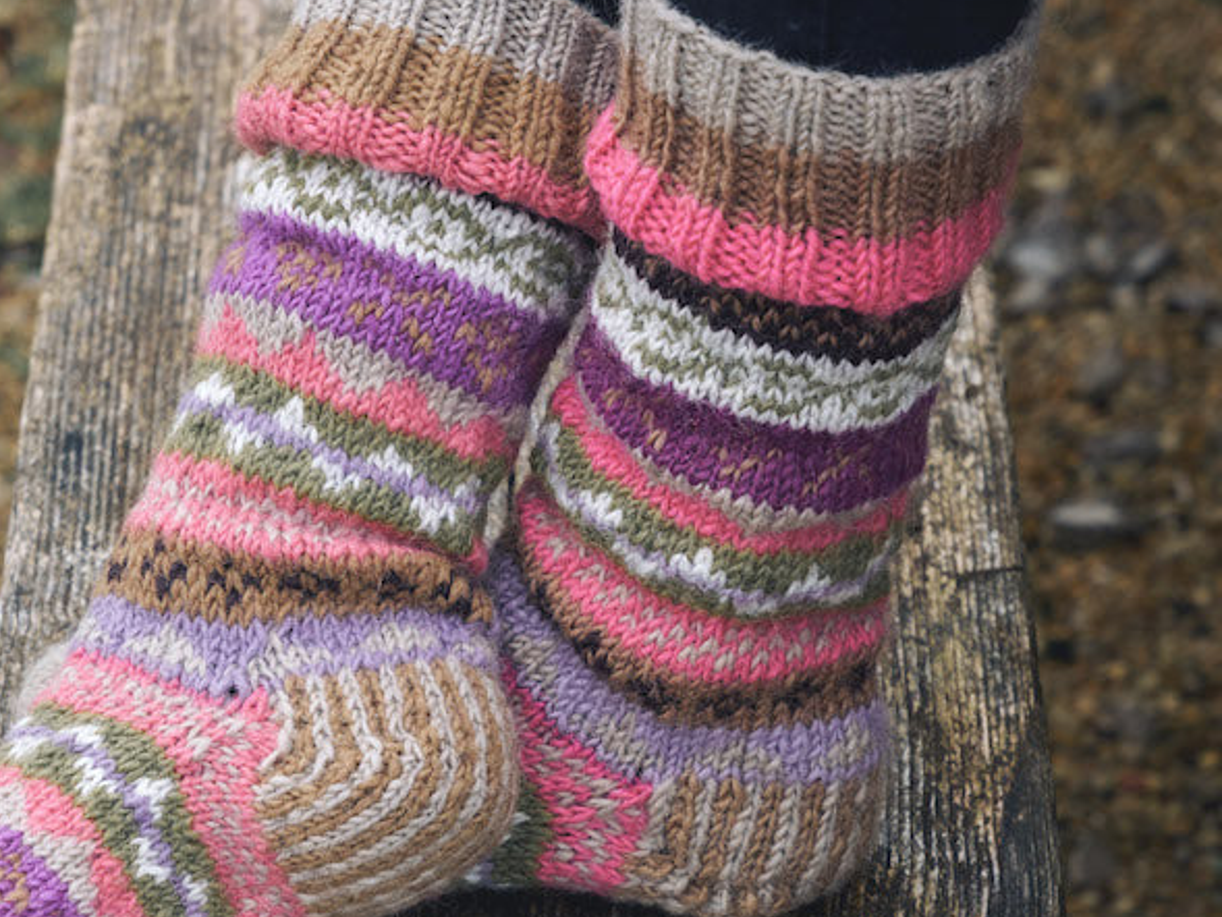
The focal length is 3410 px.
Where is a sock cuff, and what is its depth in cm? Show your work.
Location: (801, 162)
Edge pixels: (598, 129), (1007, 193)
Size in the image = sqrt((1007 - 598)**2 + (193 - 129)**2) = 414 px
Actual size ~ 8.7 cm
Depth = focal length * actual size / size in the image = 3410 * 8.7 / 414 = 71.7 cm
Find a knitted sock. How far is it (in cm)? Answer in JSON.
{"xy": [243, 615], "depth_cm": 80.4}
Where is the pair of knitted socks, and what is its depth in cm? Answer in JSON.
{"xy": [382, 584], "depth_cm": 80.7}
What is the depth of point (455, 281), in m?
0.790
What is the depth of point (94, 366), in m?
0.946
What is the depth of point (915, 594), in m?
0.900
